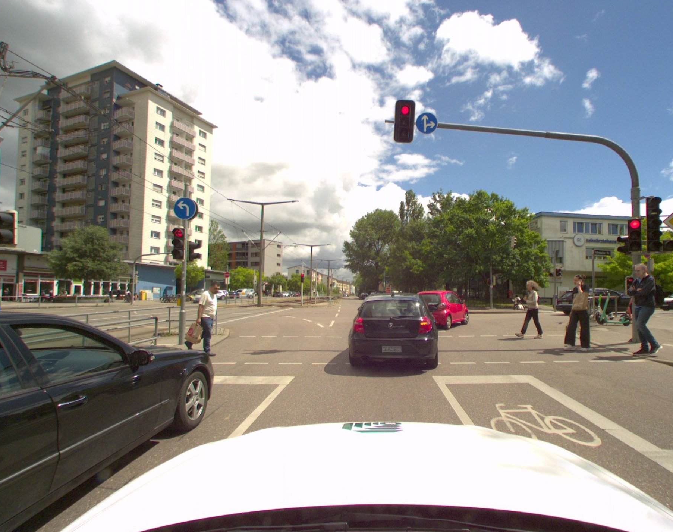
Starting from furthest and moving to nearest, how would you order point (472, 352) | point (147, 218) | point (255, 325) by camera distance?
point (147, 218) > point (255, 325) > point (472, 352)

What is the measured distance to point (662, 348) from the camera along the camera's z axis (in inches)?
271

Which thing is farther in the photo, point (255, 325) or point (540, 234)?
point (540, 234)

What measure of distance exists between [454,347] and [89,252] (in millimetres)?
48279

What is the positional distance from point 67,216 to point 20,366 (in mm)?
84581

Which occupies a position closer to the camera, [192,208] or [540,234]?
[192,208]

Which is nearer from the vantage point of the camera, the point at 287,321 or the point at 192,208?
the point at 192,208

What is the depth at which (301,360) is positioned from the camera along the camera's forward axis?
7590 millimetres

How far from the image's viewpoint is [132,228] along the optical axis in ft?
217

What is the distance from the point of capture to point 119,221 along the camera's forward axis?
215ft

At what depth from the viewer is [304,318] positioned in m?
19.6

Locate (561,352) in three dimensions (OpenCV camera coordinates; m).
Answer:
(5.12, 1.94, 7.70)

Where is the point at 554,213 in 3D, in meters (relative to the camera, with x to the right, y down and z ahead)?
(25.28, -5.96, 40.11)

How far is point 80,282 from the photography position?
5361 cm

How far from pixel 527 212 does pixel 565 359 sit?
110 ft

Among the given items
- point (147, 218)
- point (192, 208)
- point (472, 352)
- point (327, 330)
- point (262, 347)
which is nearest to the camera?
point (472, 352)

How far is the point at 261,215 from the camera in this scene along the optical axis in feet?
113

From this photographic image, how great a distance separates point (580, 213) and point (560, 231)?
318cm

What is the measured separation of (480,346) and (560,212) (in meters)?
39.2

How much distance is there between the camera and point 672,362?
6.19 m

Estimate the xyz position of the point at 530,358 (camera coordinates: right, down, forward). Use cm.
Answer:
(406, 191, 713)

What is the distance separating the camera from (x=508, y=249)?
33368 mm

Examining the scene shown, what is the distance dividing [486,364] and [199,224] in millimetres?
76289
